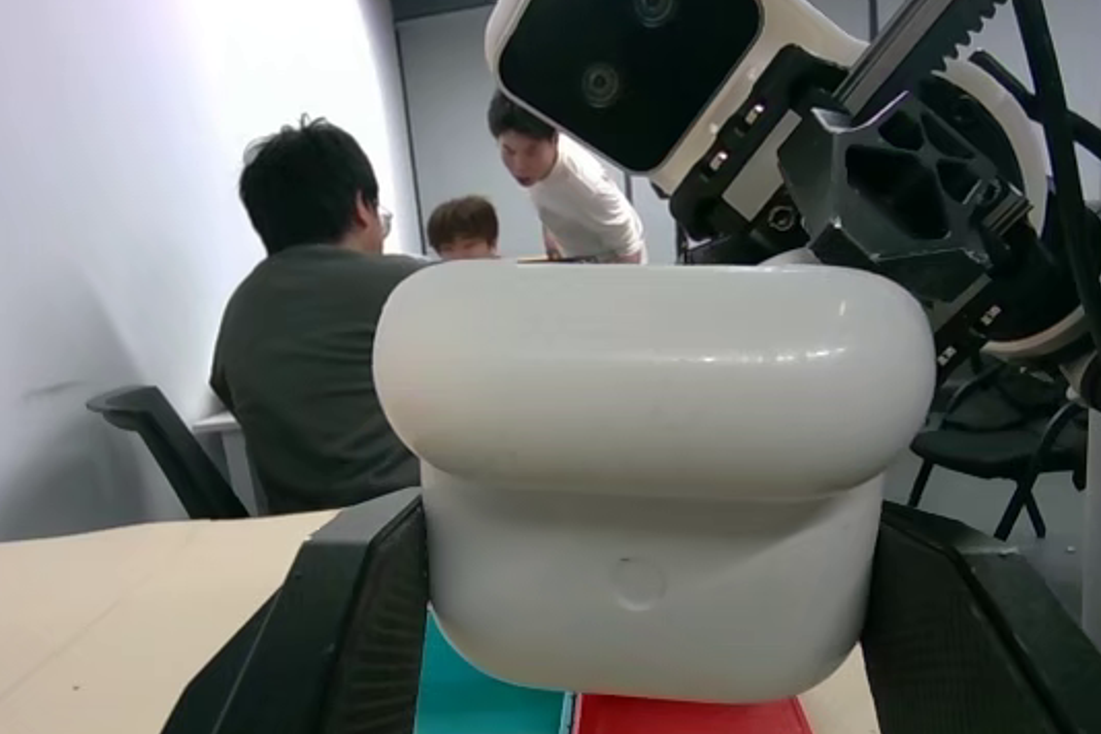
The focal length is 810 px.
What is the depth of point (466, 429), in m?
0.080
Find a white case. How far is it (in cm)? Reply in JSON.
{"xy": [650, 491], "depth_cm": 8.0}
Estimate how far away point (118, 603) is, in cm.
54.4
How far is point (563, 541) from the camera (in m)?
0.088
